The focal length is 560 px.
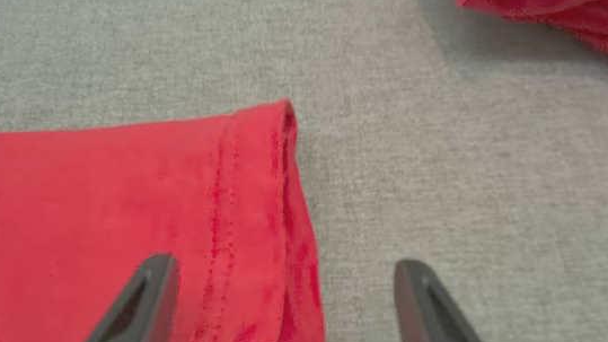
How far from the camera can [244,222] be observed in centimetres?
13.5

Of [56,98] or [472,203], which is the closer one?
[472,203]

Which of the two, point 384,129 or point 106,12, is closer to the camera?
point 384,129

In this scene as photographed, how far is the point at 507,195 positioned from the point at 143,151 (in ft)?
0.34

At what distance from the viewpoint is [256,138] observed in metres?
0.15

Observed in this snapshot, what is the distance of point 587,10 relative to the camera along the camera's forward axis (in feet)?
0.59

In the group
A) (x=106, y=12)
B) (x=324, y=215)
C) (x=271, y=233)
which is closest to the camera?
(x=271, y=233)

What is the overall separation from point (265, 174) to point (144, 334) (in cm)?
6.8

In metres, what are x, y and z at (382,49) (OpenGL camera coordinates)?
(0.027, 0.042, -0.200)

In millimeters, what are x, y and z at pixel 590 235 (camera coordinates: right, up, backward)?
(75, -17, -146)

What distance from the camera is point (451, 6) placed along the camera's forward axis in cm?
21.7

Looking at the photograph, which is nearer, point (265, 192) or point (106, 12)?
point (265, 192)

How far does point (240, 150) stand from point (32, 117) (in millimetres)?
81

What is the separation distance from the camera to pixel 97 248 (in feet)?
0.45

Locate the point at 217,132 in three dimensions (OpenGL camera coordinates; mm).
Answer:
(-25, 11, -161)

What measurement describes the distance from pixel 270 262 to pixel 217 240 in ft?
0.05

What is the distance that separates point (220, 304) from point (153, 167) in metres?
0.05

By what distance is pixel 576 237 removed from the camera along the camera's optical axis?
14.5 cm

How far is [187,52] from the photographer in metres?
0.20

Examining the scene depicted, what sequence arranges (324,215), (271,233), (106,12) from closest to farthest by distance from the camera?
(271,233) → (324,215) → (106,12)

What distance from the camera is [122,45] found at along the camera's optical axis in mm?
209

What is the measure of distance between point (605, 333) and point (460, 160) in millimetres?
61

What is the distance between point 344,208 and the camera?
154mm
